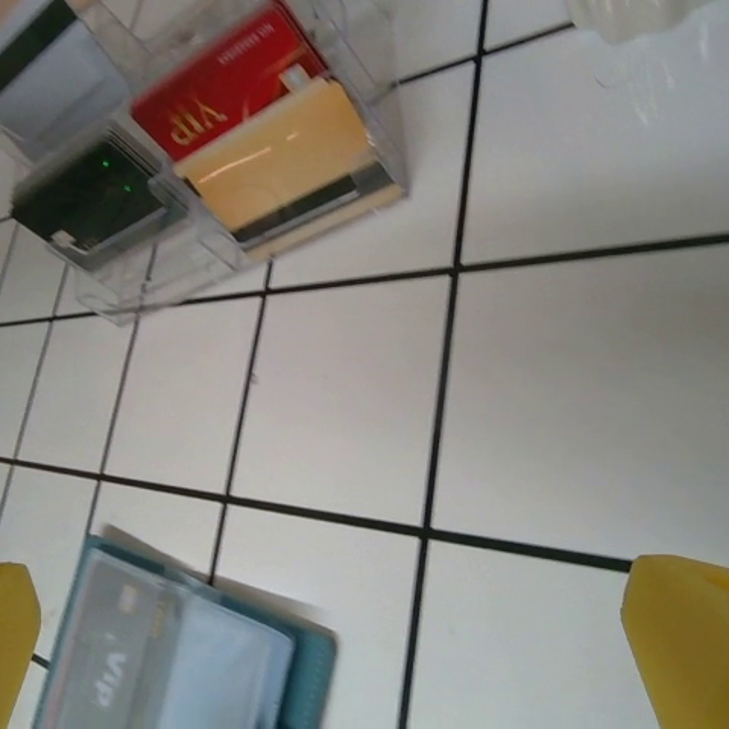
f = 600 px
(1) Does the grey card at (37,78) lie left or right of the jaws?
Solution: left
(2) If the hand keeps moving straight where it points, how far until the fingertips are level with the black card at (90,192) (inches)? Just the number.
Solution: 9.3
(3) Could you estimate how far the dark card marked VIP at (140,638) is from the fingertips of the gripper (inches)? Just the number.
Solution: 8.0
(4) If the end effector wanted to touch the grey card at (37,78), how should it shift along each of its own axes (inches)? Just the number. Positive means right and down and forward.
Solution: (-5.6, -2.8, 10.3)
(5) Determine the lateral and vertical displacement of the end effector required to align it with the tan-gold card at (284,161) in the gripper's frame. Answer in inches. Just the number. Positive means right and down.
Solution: (-0.6, -1.5)
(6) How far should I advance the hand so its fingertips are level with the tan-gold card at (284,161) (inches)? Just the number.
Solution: 8.0
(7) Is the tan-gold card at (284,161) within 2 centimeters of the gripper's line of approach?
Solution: no
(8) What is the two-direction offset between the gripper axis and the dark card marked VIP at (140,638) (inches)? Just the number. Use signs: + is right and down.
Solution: (-3.1, 5.9)
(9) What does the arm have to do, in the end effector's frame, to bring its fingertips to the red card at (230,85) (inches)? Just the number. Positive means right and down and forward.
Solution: (-1.5, -2.7, 8.2)
